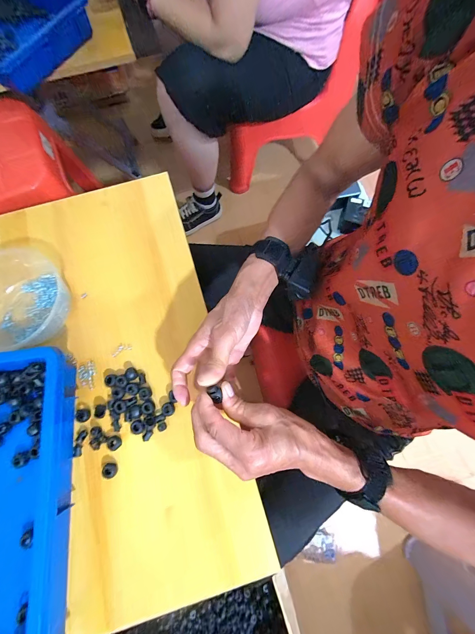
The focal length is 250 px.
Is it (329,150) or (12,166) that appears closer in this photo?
(329,150)

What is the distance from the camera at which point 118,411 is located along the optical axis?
0.324 meters

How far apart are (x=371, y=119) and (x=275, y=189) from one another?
0.783m

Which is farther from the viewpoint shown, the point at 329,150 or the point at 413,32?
the point at 329,150

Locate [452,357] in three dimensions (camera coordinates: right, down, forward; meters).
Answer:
(0.147, 0.028, 0.175)

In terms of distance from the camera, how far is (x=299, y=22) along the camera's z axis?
507mm

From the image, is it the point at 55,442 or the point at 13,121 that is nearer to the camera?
the point at 55,442

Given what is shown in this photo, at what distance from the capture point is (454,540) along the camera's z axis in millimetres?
229

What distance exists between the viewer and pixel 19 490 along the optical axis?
0.298 metres

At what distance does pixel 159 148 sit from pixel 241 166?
0.348 meters

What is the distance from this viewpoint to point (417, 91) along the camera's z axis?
17.0cm

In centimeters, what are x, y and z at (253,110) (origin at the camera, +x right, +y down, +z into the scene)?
(3.8, -48.7, 60.0)

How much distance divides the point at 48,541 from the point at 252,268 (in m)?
0.382

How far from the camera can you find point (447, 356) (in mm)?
178

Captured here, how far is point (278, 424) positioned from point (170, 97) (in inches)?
23.65

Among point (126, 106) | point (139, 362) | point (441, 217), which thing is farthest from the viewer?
point (126, 106)

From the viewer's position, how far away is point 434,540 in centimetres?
23.1

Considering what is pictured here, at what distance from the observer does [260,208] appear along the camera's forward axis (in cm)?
92.8

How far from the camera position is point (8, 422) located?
0.313m

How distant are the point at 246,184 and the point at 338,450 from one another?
906 millimetres

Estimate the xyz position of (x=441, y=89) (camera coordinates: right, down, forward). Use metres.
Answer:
(0.124, -0.138, 0.155)

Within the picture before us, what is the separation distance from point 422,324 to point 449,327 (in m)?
0.020

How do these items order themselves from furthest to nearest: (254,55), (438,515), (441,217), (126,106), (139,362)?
(126,106), (254,55), (139,362), (438,515), (441,217)
